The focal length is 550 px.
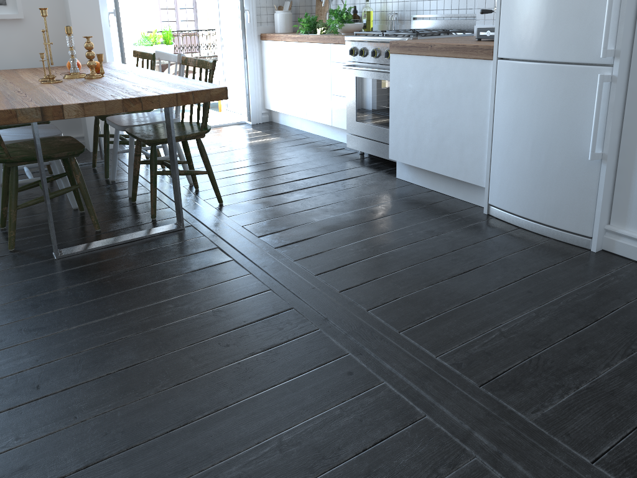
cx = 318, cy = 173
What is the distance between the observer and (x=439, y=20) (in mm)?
4045

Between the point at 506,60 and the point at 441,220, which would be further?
the point at 441,220

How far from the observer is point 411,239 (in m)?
2.62

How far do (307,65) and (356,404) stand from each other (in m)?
3.60

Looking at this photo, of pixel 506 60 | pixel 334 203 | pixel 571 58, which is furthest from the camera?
pixel 334 203

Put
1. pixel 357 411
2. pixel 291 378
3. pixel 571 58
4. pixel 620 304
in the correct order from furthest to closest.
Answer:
1. pixel 571 58
2. pixel 620 304
3. pixel 291 378
4. pixel 357 411

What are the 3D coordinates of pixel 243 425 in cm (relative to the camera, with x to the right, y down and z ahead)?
(-20, 67, 146)

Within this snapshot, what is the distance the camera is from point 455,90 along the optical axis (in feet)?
9.69

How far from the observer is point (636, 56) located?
2209 mm

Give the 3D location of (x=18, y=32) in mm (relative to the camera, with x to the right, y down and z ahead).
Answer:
(-2314, -1089, 4232)

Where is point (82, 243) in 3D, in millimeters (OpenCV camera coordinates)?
(-1159, 340, 2688)

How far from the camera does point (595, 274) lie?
7.33 ft

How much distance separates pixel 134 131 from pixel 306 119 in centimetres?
207

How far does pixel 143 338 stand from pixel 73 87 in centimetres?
159

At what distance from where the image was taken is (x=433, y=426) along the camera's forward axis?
4.72 ft

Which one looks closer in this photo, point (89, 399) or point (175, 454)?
point (175, 454)

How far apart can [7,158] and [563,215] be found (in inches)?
102

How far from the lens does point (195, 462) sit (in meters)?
1.35

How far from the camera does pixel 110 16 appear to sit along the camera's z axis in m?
16.0

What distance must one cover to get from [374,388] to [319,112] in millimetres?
3341

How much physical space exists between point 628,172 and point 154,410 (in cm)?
205

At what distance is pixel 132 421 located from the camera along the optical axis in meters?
1.49

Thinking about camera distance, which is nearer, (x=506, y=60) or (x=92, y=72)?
(x=506, y=60)
